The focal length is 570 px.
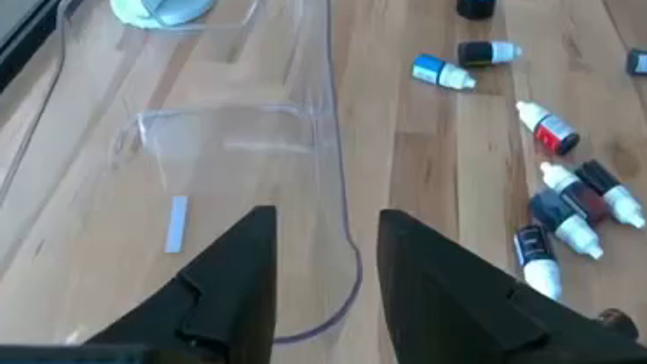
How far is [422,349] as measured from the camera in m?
0.09

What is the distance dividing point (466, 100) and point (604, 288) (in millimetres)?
169

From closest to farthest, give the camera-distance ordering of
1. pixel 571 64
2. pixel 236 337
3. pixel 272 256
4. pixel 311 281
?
pixel 236 337 < pixel 272 256 < pixel 311 281 < pixel 571 64

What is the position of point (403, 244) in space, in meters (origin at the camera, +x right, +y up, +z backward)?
(0.013, -0.010, -0.092)

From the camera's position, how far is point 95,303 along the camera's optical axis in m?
0.32

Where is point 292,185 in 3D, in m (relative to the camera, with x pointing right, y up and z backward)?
(-0.022, -0.002, -0.381)

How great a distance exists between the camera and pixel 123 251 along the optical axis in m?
0.35

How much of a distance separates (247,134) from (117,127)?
0.331 ft

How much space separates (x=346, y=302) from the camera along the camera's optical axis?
324 mm

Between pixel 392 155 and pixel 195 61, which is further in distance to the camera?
pixel 195 61

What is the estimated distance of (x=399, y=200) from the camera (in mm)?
372

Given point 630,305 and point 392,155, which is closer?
point 630,305

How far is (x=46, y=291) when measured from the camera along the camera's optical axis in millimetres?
328

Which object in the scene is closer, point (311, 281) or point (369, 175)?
point (311, 281)

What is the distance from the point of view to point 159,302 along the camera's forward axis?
67 millimetres

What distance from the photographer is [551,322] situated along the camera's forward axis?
6.7 centimetres

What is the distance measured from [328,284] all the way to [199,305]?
0.27 metres

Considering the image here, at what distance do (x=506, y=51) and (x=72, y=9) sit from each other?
1.325 ft

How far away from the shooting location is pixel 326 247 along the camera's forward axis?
1.143ft

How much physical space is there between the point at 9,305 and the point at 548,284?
0.30 meters

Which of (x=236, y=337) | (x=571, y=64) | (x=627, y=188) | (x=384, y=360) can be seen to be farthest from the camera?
(x=571, y=64)

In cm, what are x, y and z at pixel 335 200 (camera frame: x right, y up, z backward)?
(0.7, -1.2, -37.2)

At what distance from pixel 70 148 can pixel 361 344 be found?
0.25 meters
